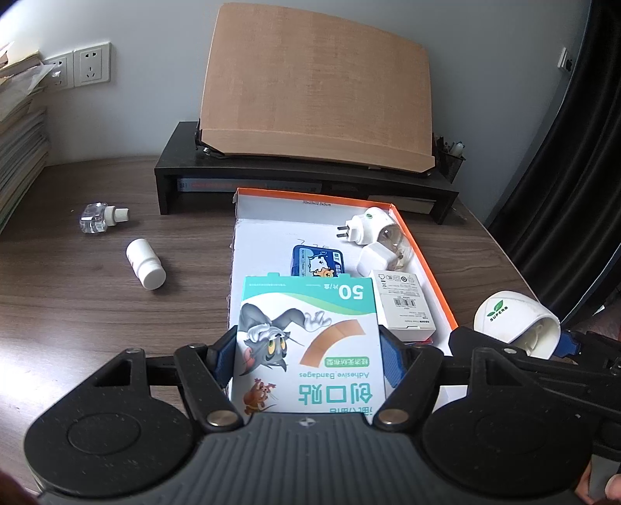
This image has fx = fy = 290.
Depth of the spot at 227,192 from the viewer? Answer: 43.8 centimeters
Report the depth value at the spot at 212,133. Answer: 34.5 centimeters
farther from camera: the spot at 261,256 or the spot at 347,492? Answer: the spot at 261,256
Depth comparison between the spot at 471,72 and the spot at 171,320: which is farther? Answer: the spot at 471,72
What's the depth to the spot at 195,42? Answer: 36.9 centimeters
